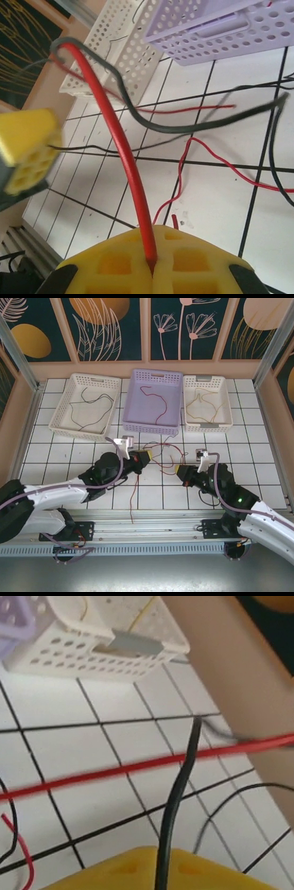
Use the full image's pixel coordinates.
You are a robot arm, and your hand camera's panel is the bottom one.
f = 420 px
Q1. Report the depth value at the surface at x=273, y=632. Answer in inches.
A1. The surface at x=273, y=632 sits about 26.4 in away.

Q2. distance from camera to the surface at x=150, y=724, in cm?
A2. Approximately 49.3 cm.

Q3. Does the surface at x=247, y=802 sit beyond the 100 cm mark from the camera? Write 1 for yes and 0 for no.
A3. 0

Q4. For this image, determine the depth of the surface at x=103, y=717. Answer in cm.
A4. Somewhere near 43.4 cm.

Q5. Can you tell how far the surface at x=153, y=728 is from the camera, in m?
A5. I'd estimate 0.494 m.

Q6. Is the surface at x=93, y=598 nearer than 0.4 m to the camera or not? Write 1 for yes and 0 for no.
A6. 0

